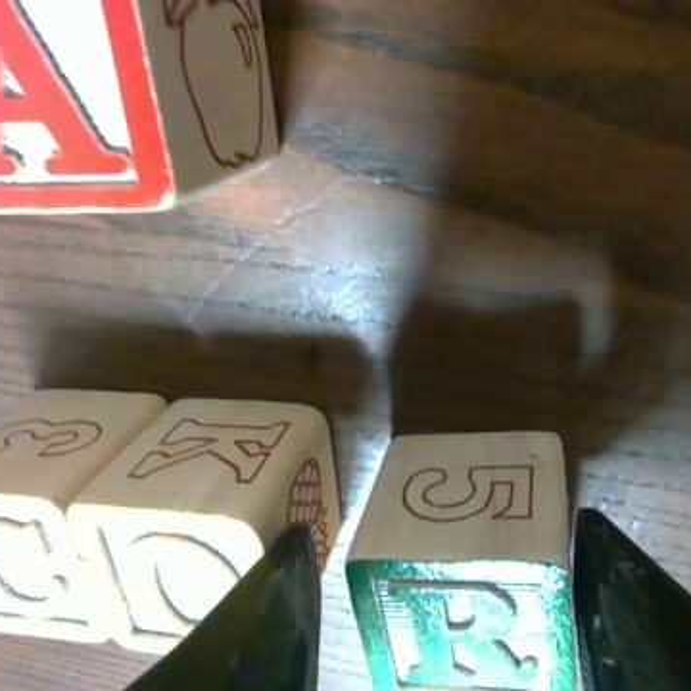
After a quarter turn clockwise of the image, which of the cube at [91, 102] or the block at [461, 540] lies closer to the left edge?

the block

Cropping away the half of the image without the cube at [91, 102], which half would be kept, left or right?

left

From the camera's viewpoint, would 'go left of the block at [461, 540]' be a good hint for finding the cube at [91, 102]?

yes

